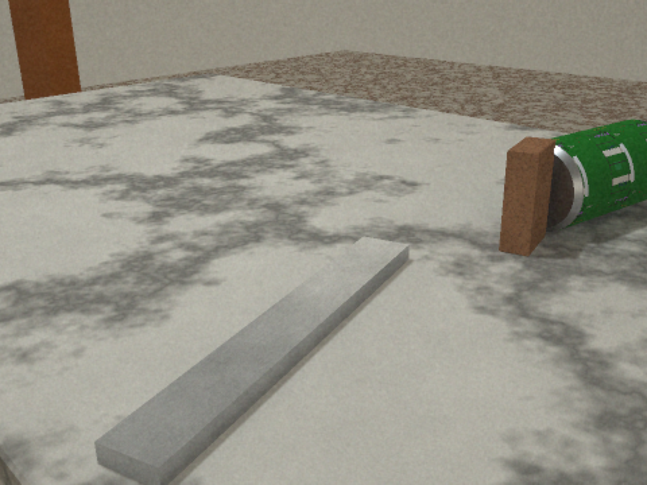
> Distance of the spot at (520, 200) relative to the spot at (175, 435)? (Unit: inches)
Approx. 11.3 inches.
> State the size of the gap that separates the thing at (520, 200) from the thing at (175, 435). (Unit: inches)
Approx. 2.5 inches.
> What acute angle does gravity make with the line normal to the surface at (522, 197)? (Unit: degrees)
Approx. 90 degrees.
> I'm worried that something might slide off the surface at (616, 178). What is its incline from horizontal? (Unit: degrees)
Approx. 78 degrees.
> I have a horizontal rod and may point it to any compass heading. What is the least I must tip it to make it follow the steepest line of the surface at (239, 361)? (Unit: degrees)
Approx. 0 degrees.
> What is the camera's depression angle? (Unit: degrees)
Approx. 22 degrees.
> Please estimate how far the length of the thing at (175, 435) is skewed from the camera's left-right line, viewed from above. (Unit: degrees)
Approx. 62 degrees.
